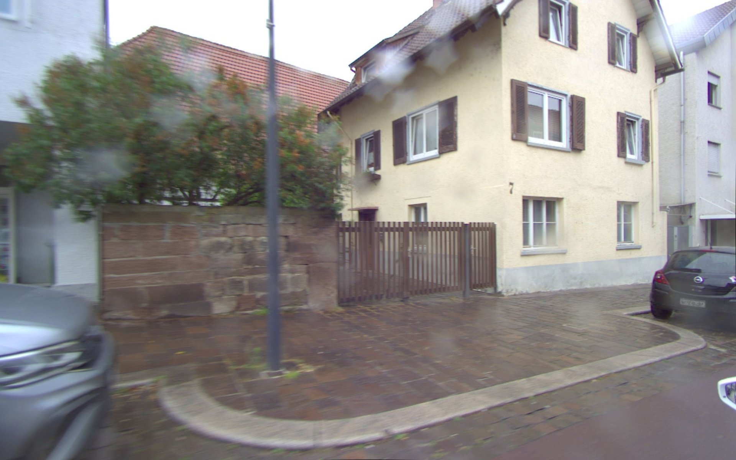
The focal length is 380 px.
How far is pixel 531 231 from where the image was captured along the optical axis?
10551 mm

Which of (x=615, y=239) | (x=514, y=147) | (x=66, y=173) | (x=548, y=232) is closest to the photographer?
(x=66, y=173)

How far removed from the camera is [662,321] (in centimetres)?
712

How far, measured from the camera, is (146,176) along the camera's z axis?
6057 millimetres

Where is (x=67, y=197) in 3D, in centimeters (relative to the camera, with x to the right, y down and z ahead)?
(-407, -45, 507)

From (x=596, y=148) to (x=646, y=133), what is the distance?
3.20 meters

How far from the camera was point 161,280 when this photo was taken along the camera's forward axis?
5.73 metres

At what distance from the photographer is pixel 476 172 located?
10.2 metres

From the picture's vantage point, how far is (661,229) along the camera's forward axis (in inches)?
545

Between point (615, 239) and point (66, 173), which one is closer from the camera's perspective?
point (66, 173)

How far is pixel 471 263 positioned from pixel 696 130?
13283 mm

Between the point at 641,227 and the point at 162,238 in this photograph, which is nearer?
the point at 162,238

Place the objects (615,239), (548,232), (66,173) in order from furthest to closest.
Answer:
(615,239) → (548,232) → (66,173)

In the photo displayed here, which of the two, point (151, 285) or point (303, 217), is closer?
point (151, 285)

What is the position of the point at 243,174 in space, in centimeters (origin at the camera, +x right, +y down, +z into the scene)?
(-204, -89, 605)

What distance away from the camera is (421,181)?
12016 mm

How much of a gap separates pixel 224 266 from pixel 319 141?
3.10m

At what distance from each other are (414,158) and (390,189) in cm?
160

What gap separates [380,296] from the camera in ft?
26.4

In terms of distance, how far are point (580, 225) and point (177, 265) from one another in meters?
10.9

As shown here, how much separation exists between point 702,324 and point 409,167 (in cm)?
827

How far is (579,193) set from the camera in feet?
37.0

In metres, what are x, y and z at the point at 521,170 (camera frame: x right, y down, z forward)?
(3.99, -1.59, 9.99)
